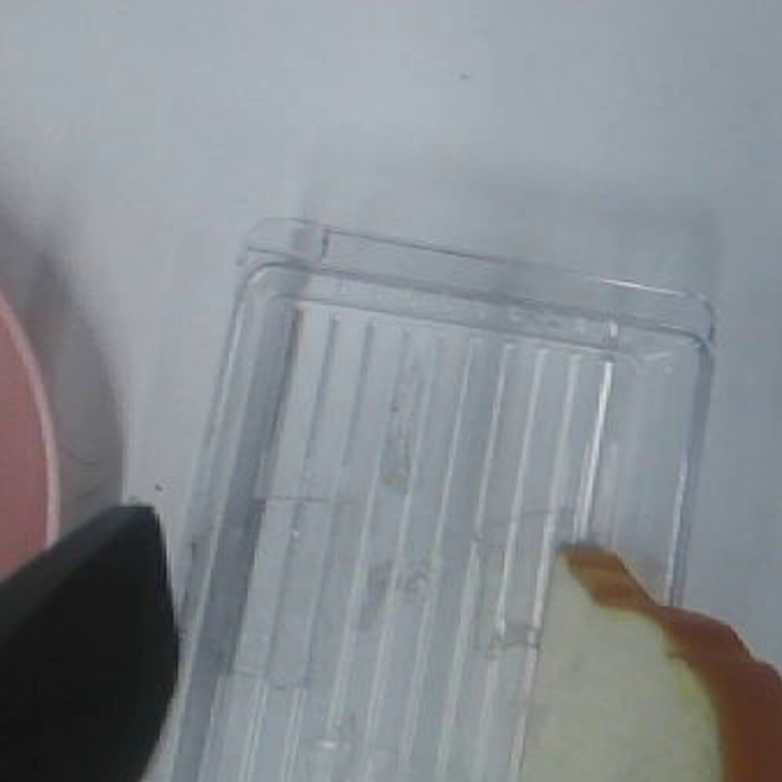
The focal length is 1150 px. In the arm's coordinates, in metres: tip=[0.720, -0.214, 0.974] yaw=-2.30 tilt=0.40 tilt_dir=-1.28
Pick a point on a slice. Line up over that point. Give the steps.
Slice: at (662, 760)
Spot straight below the gripper: (372, 351)
Gap right in the picture ≈ 0.054 m
Gap up in the picture ≈ -0.080 m
Picture right, in the arm's axes = (cos(yaw), sin(yaw)) = (cos(-2.30), sin(-2.30)) = (-0.666, -0.746)
Picture up, in the arm's axes = (-sin(yaw), cos(yaw)) = (0.746, -0.666)
Move = gap right × picture right + gap up × picture up = 0.054 × (-0.666, -0.746) + (-0.080) × (0.746, -0.666) = (-0.096, 0.013) m
New position = tip + move = (0.720, -0.214) + (-0.096, 0.013) = (0.624, -0.201) m
Distance to move = √((-0.096)² + 0.013²) = 0.097 m
Lined up to begin with (within 0.02 m)? 0.097 ≥ 0.02, so no
